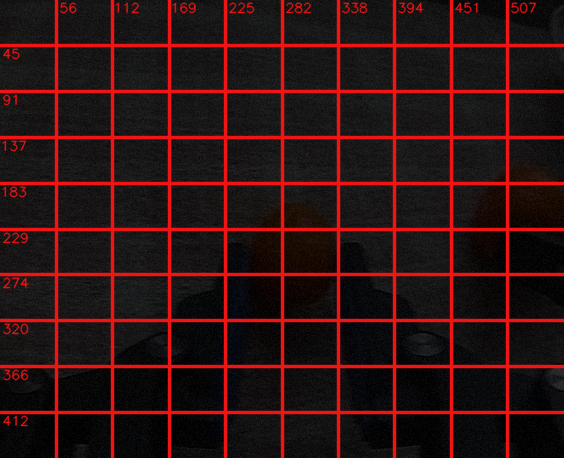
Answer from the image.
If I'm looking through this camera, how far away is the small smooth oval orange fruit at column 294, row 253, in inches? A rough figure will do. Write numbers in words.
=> five inches
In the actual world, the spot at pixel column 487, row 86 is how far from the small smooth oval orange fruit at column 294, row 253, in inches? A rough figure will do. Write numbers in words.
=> six inches
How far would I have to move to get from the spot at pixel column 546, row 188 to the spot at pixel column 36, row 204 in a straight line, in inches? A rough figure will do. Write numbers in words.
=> six inches
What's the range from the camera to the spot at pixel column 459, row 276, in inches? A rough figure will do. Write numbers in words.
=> six inches
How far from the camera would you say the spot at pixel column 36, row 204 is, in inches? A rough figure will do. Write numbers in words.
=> five inches
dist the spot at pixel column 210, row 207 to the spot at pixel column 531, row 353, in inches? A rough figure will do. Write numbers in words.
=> five inches
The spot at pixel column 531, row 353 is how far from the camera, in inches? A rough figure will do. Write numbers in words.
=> six inches
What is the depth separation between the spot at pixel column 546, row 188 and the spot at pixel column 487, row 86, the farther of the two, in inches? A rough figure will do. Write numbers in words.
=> three inches
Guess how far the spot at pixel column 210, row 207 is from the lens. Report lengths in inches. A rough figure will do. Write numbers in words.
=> six inches
